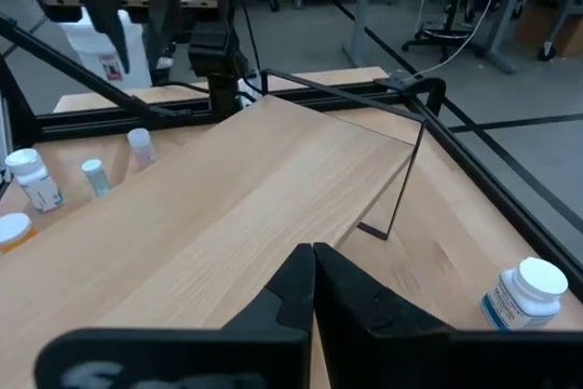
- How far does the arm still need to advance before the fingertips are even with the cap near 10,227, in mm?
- About 259 mm
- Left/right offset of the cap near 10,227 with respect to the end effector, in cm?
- Left: 31.5 cm
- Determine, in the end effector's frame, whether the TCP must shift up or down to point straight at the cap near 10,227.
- Down
